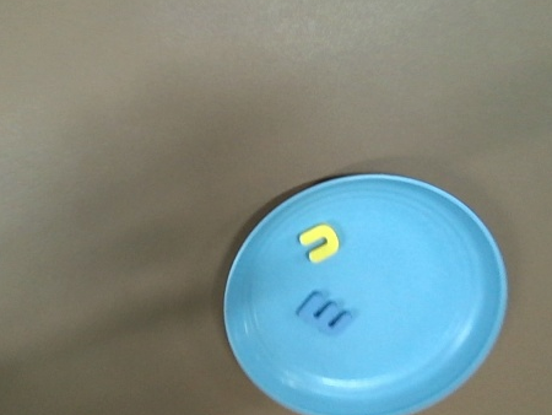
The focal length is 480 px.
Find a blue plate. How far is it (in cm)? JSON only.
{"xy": [366, 307], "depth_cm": 35.7}
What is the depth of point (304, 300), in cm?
35.5
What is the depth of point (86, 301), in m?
0.368
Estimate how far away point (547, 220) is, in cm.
32.9
